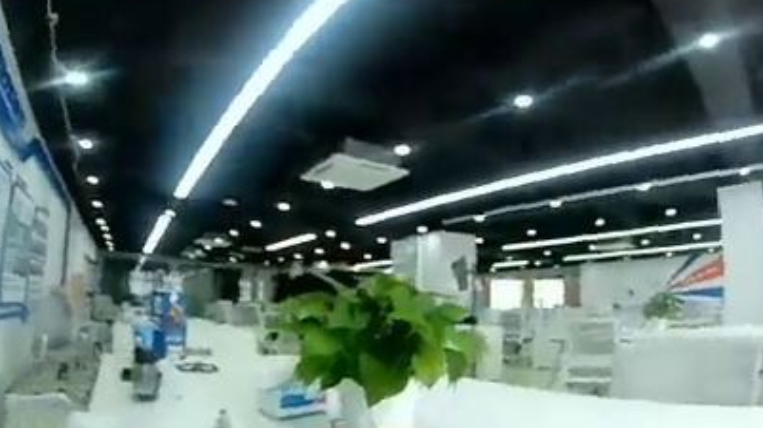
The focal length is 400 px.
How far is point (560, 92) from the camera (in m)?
2.940
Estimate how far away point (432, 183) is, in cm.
483.2
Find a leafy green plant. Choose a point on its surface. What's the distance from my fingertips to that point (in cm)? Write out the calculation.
Where the fingertips would meet: at (435, 424), depth ≈ 12.8 cm
Leafy green plant: at (377, 333), depth ≈ 64.6 cm
Ahead = object depth − fingertip depth = 64.6 − 12.8 = 51.8 cm
Right of the fingertips ≈ -5.0 cm
Down from the fingertips ≈ 6.4 cm
Straight-line distance = √(ahead² + right² + down²) = √(51.8² + (-5.0)² + 6.4²) = 52.4 cm
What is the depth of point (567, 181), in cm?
446.8
